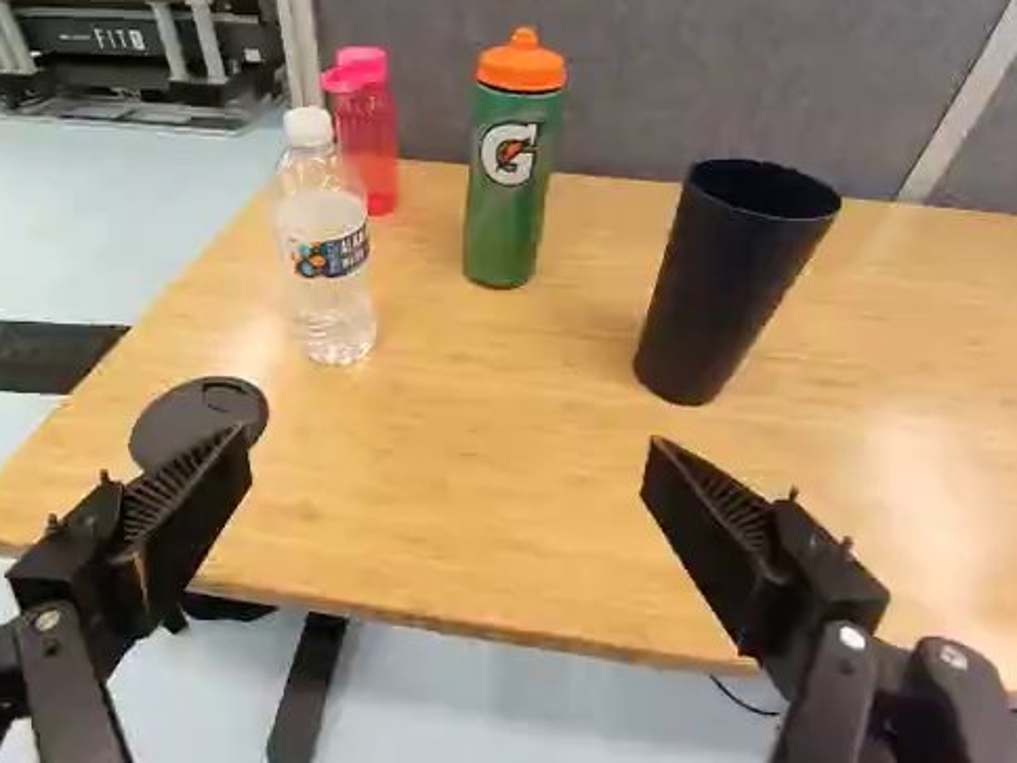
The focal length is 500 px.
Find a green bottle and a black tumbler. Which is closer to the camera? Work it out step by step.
Green bottle: at (507, 198), depth ≈ 42.9 cm
Black tumbler: at (725, 289), depth ≈ 31.2 cm
Comparison: 31.2 < 42.9
Closer to the camera: black tumbler
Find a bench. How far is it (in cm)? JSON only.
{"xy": [448, 507], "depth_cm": 31.8}
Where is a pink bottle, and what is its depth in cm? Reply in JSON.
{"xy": [368, 141], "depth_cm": 54.4}
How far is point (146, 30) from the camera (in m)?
2.362
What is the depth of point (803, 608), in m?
0.108
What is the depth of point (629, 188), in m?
0.678
